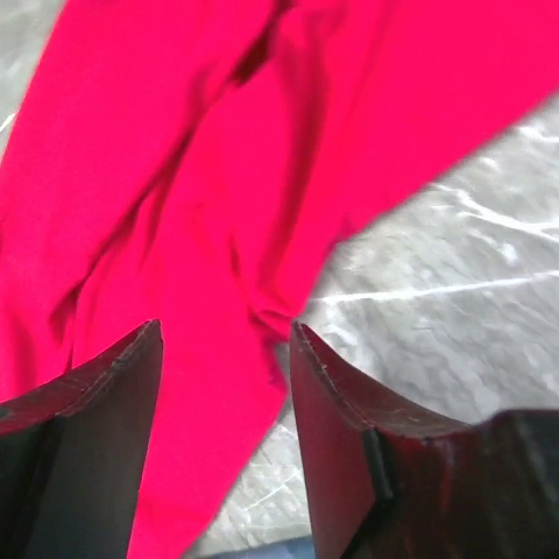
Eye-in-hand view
the cloth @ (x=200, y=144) separation from fingertips	0.109 m
